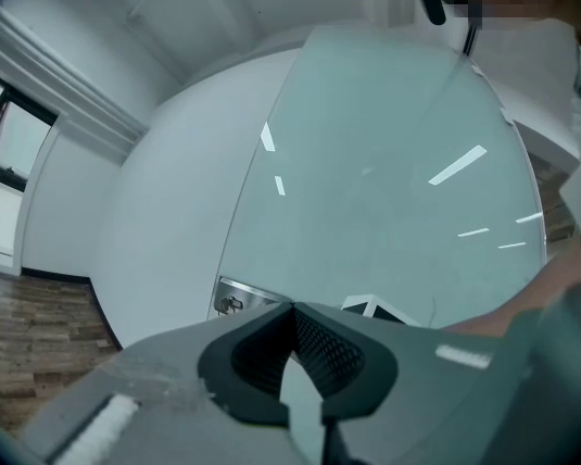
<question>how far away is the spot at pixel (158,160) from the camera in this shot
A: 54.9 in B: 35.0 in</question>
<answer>B</answer>
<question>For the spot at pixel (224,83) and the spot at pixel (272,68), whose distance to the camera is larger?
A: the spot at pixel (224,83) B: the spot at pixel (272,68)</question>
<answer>A</answer>
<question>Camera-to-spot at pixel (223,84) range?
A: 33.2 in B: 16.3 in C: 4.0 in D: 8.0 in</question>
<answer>A</answer>
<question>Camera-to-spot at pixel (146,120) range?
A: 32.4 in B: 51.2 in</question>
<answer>B</answer>
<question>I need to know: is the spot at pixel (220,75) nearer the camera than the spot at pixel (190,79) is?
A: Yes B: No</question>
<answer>A</answer>
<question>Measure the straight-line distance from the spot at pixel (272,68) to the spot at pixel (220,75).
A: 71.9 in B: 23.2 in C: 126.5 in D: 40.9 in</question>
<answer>B</answer>
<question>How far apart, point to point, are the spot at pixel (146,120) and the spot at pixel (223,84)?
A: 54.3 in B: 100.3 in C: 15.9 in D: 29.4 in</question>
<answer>A</answer>
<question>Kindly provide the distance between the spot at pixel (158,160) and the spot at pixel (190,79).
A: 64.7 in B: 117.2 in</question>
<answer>A</answer>
